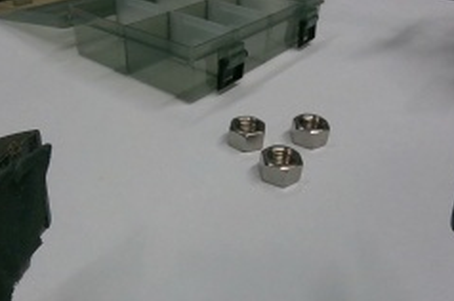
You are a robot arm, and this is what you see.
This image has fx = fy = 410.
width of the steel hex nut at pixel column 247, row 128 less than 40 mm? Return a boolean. true
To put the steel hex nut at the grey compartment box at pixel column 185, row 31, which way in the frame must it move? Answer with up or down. up
